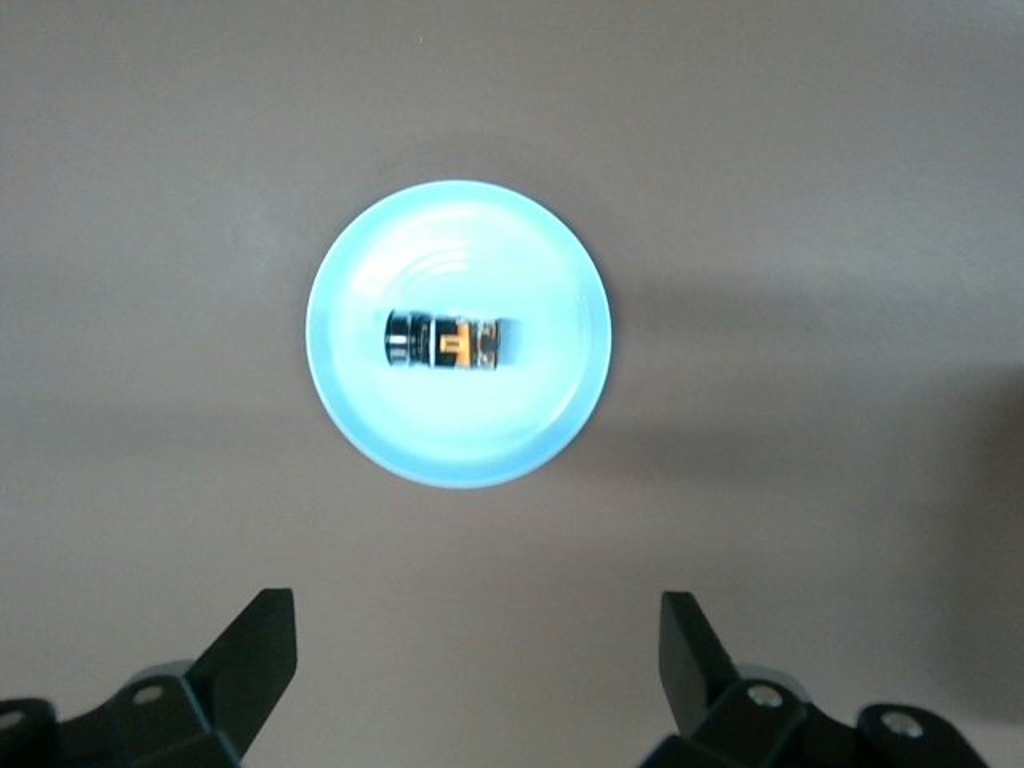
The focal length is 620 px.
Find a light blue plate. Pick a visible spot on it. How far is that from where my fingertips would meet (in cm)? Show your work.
Where the fingertips would meet: pixel (478, 625), depth ≈ 16.4 cm
Light blue plate: pixel (468, 248), depth ≈ 37.7 cm
Ahead = object depth - fingertip depth = 37.7 - 16.4 = 21.3 cm
Right of the fingertips ≈ -1.9 cm
Down from the fingertips ≈ -14.9 cm
Distance = sqrt(ahead^2 + right^2 + down^2) = sqrt(21.3^2 + (-1.9)^2 + (-14.9)^2) = 26.1 cm
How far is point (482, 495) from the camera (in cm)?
41.3
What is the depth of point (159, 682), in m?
0.11
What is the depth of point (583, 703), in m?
0.44
